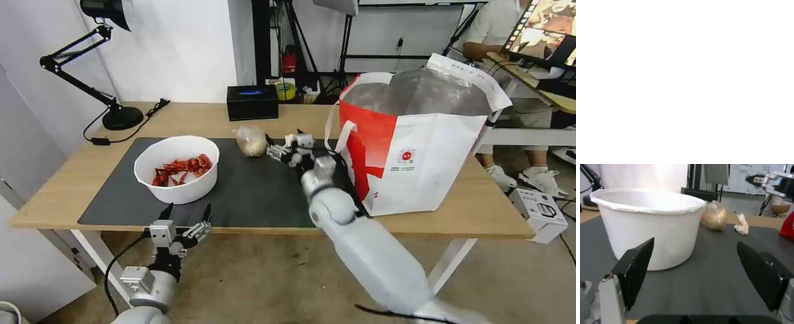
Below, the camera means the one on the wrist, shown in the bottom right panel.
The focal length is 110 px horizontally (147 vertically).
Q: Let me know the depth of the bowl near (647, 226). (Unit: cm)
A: 14.0 cm.
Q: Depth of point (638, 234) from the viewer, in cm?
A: 14.6 cm.
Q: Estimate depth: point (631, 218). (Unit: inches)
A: 5.3 in.
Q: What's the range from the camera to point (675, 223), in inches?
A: 6.0 in.
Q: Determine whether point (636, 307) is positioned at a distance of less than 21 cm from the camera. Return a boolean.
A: True
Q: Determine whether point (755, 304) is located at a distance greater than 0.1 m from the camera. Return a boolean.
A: True
